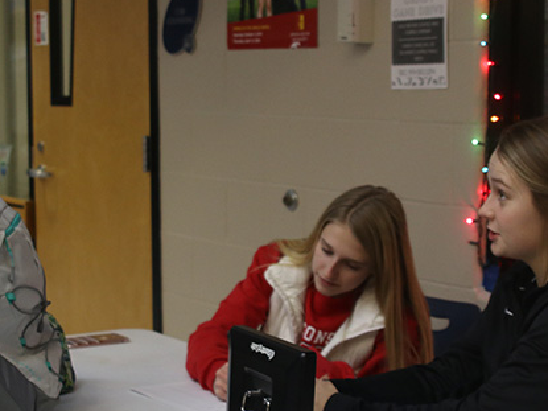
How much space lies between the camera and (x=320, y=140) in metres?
3.17

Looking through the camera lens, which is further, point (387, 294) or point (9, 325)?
point (387, 294)

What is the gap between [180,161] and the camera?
3.76m

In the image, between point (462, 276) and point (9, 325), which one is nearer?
point (9, 325)

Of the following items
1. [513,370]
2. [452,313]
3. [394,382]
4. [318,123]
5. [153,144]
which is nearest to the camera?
[513,370]

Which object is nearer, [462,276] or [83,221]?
[462,276]

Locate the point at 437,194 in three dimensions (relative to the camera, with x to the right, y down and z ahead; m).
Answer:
(0.44, -0.03, 2.81)

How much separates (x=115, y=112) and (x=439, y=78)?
1694mm

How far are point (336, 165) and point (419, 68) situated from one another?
1.44 ft

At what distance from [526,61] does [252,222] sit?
1149 mm

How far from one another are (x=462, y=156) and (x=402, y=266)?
2.08ft

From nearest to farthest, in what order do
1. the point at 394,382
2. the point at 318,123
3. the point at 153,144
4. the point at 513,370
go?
the point at 513,370
the point at 394,382
the point at 318,123
the point at 153,144

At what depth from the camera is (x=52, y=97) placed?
4499 mm

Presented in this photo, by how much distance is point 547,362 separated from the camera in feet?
5.26

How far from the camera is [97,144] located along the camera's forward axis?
4208 mm

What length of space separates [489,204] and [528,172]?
0.10 m

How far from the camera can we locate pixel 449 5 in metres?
2.74

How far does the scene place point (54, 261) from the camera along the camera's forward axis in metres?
4.49

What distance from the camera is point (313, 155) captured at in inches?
126

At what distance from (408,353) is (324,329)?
186mm

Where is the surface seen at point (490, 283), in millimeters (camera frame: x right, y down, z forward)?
(557, 202, 2720)

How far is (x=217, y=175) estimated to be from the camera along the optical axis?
3.60m

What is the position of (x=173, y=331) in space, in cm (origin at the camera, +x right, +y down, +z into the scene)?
(-37, 47, 385)
